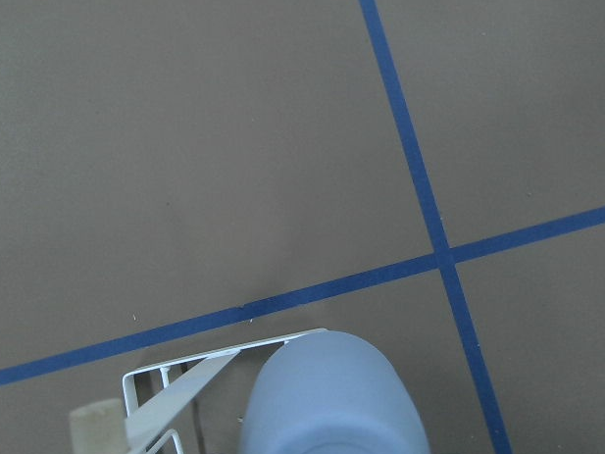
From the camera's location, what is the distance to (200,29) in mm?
313

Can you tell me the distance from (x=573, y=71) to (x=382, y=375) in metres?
0.241

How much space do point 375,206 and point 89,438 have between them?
21.4cm

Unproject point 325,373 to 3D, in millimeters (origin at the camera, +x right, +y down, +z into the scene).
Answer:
(9, 56, 174)

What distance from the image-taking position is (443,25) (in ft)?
0.991

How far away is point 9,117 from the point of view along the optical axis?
12.45 inches

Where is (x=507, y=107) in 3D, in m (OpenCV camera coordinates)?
(0.132, -0.077, 0.295)

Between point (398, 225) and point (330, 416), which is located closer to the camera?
point (330, 416)

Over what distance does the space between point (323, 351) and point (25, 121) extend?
0.270 meters

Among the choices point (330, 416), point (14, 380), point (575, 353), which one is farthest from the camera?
point (14, 380)

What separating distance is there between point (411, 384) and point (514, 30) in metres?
0.238

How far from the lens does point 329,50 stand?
30.5cm

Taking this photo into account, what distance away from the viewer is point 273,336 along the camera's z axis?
29.1 cm

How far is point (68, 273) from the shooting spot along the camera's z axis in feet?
0.996

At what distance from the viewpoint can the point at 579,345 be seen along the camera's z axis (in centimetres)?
27.9

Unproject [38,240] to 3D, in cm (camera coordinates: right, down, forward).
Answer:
(-17.9, 0.9, 30.7)

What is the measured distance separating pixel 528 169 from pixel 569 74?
68 mm

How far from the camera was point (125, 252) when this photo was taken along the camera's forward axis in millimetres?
302

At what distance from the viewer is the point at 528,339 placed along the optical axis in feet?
0.922

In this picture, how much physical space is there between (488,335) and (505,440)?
63 mm

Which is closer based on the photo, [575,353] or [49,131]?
[575,353]

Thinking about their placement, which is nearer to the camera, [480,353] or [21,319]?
[480,353]

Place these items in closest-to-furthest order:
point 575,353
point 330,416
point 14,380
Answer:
point 330,416, point 575,353, point 14,380
